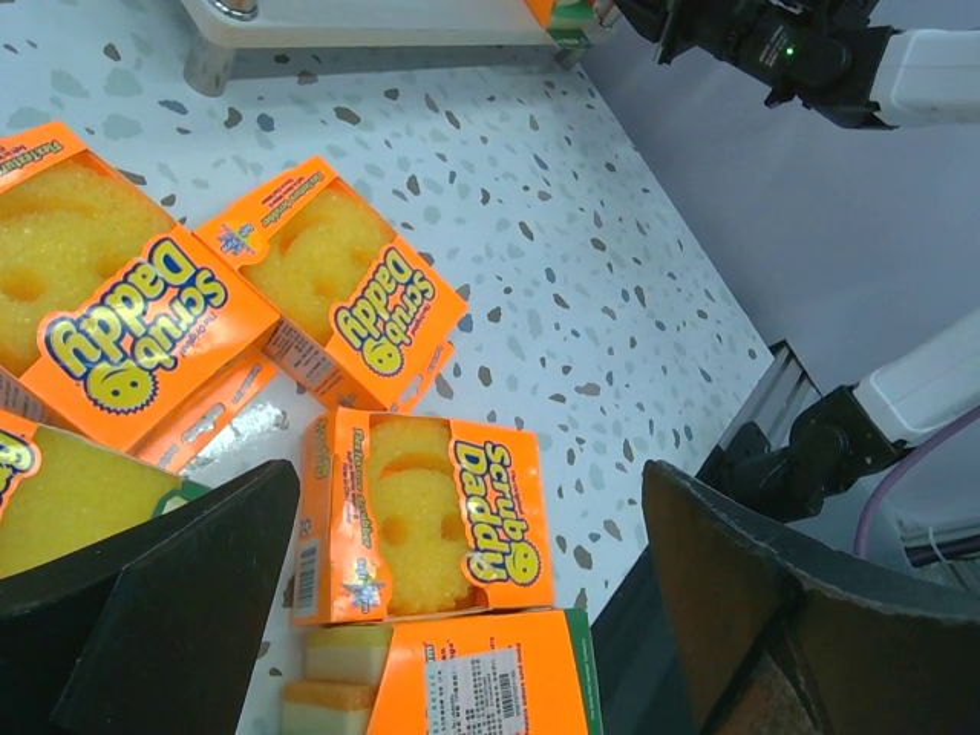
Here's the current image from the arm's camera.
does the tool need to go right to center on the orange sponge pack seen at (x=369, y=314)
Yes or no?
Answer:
no
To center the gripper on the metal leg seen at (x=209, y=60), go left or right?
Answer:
Left, judging by the image.
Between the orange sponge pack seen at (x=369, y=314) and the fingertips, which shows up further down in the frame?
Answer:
In the frame, the fingertips appear further down.
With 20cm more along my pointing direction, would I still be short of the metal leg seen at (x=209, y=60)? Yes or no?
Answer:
yes
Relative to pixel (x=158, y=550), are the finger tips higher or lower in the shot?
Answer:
The finger tips are higher in the shot.
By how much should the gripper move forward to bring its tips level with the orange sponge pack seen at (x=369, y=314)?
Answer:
Estimated 16.9cm.
